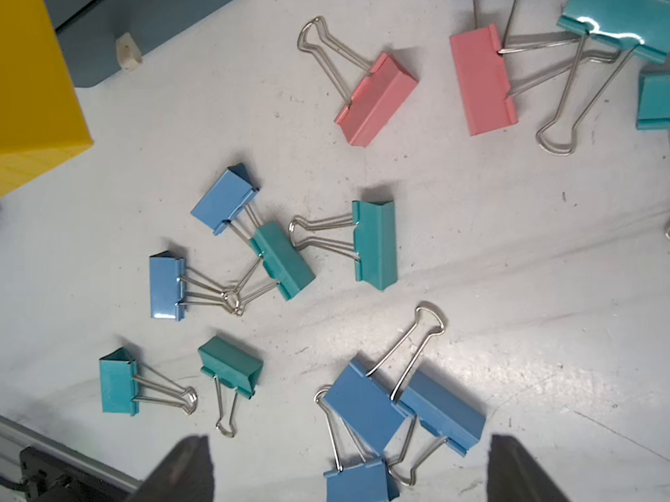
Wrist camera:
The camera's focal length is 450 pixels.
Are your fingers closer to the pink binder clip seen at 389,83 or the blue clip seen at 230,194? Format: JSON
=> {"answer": "pink binder clip"}
